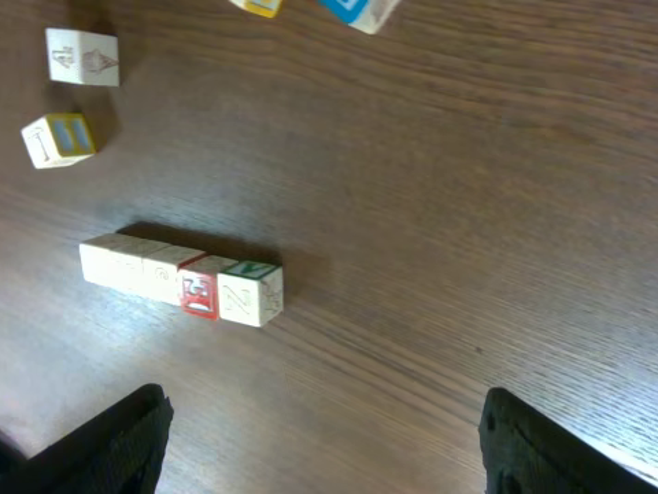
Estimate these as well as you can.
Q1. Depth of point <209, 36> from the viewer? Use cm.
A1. Approximately 25.9cm.

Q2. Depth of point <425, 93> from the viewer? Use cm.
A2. Approximately 21.9cm.

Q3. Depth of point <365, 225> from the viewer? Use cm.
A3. Approximately 25.1cm.

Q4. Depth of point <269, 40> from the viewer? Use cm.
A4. Approximately 24.4cm.

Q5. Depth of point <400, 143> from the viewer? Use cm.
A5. Approximately 23.0cm.

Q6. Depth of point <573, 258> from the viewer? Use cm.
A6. Approximately 21.2cm.

